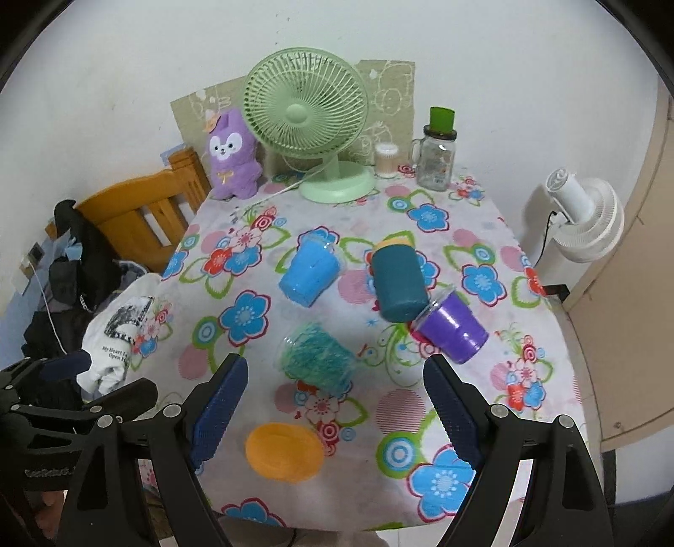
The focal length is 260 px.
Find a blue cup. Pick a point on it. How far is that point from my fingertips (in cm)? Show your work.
Where the fingertips would meet: at (337, 359), depth ≈ 12.9 cm
Blue cup: at (309, 269), depth ≈ 33.8 cm
Forward = object depth − fingertip depth = 33.8 − 12.9 = 20.9 cm
Right of the fingertips ≈ -3.4 cm
Down from the fingertips ≈ -6.1 cm
Straight-line distance = √(forward² + right² + down²) = √(20.9² + (-3.4)² + (-6.1)²) = 22.0 cm
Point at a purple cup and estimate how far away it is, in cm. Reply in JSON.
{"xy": [453, 328], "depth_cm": 26.4}
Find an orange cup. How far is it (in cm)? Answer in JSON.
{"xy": [284, 450], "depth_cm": 18.5}
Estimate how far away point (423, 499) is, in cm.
19.8
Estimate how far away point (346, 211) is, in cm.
49.4
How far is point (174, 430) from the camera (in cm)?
6.3
